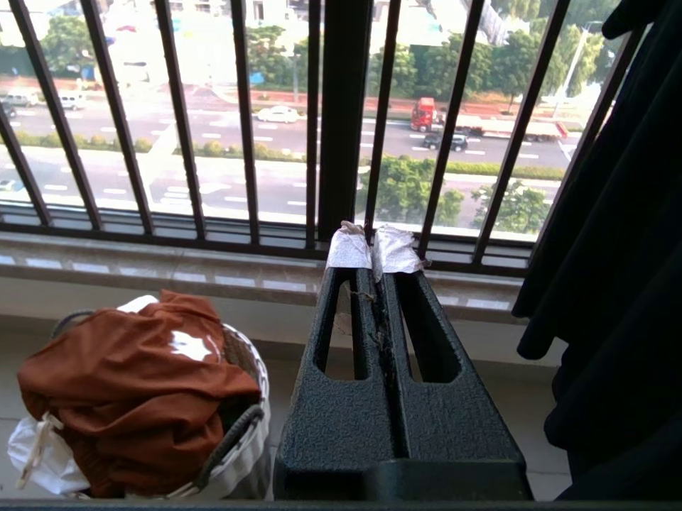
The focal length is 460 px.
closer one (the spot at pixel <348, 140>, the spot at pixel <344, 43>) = spot at pixel <344, 43>
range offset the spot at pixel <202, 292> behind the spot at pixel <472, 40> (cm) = 31.0
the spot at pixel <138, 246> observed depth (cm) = 112.2
